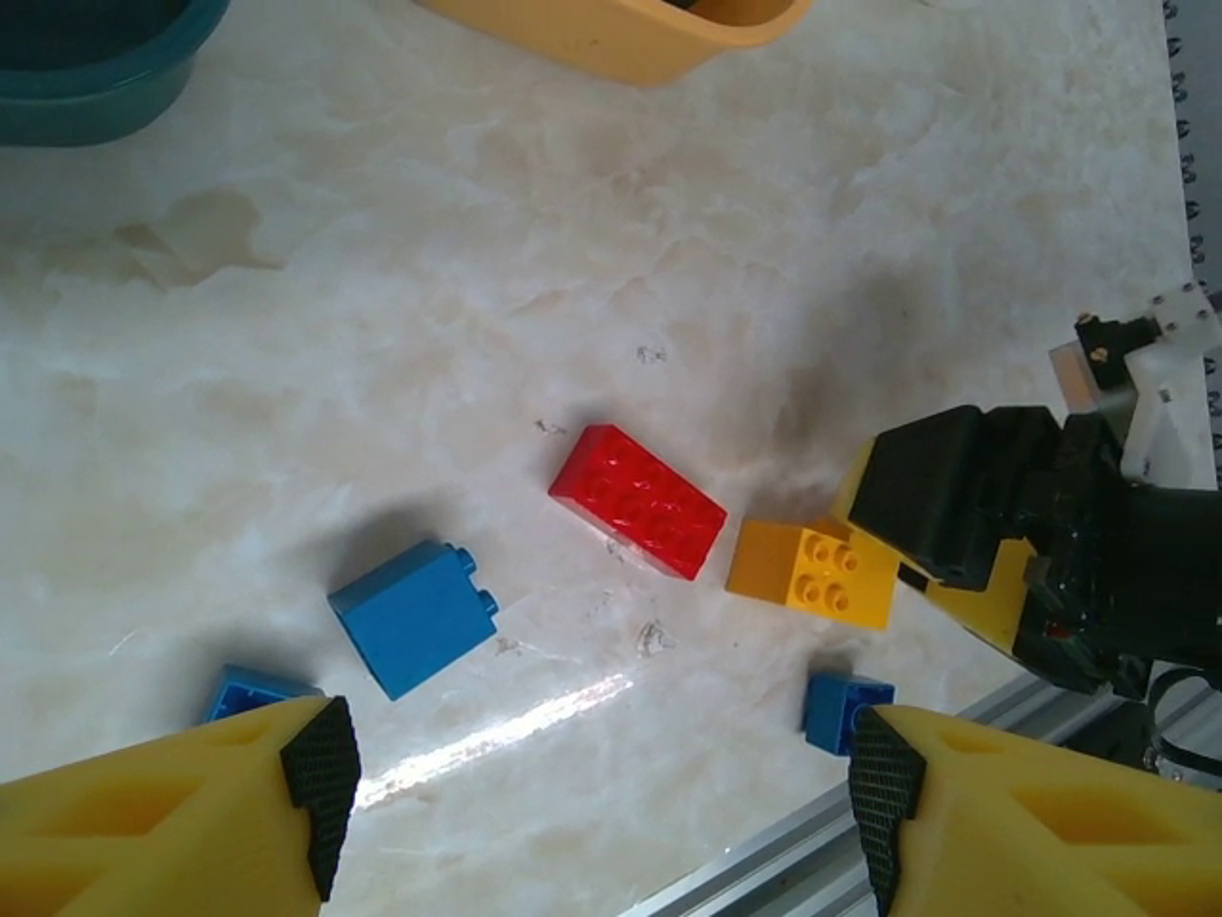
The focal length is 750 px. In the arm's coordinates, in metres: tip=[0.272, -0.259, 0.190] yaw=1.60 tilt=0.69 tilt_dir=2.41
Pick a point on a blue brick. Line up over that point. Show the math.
Blue brick: pixel (413, 610)
Where the gripper would land: (348, 587)
Gap right in the image: about 0.017 m
Gap up in the image: about -0.006 m
Image right, in the arm's axes = (cos(yaw), sin(yaw)) = (cos(1.60), sin(1.60)) = (-0.029, 1.000)
Image up, in the arm's axes = (-sin(yaw), cos(yaw)) = (-1.000, -0.029)
Move = gap right * image right + gap up * image up = 0.017 * (-0.029, 1.000) + (-0.006) * (-1.000, -0.029) = (0.006, 0.017) m
Goal = tip + move = (0.272, -0.259) + (0.006, 0.017) = (0.278, -0.242) m
Length of the move = sqrt(0.006^2 + 0.017^2) = 0.018 m
Lined up already (within 0.02 m)? 0.018 < 0.02, so yes
